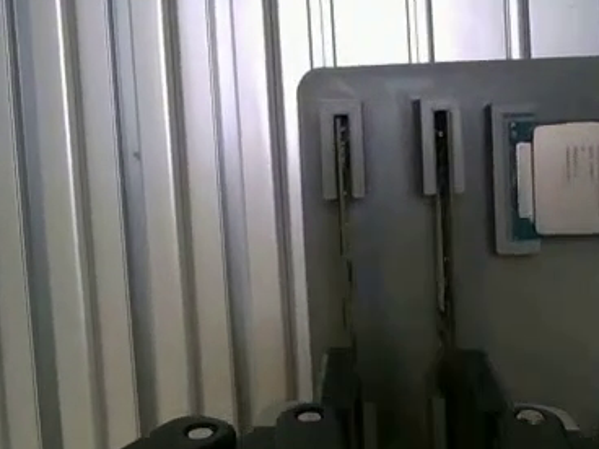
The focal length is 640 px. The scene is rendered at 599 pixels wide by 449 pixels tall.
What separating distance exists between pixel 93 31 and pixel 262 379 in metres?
0.154

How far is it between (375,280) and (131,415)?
0.112 metres

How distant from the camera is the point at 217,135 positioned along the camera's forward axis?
257mm

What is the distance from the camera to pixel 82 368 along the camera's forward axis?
0.267 meters

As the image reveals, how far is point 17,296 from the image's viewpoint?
0.870 feet

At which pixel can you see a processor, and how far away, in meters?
[580, 181], 0.233 meters

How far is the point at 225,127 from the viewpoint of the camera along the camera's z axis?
0.841ft

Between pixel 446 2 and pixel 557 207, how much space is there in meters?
0.092

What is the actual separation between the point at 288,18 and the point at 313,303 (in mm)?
113

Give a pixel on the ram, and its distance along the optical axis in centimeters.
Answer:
(443, 230), 24.8 centimeters

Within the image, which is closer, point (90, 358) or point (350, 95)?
point (350, 95)

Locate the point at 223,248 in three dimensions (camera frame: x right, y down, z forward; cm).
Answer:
(-3.0, 0.9, 26.2)

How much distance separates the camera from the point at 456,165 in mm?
225

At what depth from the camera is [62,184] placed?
0.259m

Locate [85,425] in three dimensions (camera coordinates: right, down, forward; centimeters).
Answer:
(-8.5, 7.9, 27.0)

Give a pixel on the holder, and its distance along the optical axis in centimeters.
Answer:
(570,326), 25.3 centimeters

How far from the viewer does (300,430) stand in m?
0.106

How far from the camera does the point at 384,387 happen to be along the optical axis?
25.9cm
